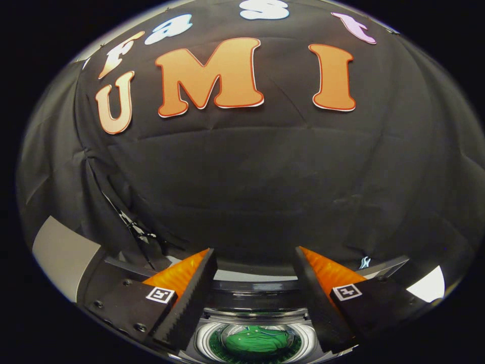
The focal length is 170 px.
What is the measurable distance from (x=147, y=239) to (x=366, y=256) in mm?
1548

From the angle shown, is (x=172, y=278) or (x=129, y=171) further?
(x=129, y=171)

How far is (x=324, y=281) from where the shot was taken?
7.9 cm

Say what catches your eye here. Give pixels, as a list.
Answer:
- washer (250, 299)
- light grey panel (59, 252)

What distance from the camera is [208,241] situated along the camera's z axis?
89.9cm

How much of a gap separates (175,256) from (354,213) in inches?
49.48

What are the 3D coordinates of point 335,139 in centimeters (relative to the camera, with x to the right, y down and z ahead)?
(33.1, -18.1, 51.0)

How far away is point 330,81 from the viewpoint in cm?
40.6

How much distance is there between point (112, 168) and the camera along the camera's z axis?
75.9cm

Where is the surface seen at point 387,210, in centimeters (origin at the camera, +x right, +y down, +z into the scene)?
(73.0, 16.0, 58.3)

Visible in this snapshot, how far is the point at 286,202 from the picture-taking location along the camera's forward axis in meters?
0.672

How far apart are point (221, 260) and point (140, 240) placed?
615 mm

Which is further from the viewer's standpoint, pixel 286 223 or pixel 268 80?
pixel 286 223

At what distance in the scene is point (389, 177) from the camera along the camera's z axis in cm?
51.8

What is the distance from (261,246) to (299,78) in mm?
904

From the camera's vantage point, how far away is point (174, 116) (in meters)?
0.550

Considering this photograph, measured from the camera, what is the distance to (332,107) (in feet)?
1.496

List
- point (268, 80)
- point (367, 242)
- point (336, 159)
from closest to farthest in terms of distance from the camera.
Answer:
point (268, 80) → point (336, 159) → point (367, 242)
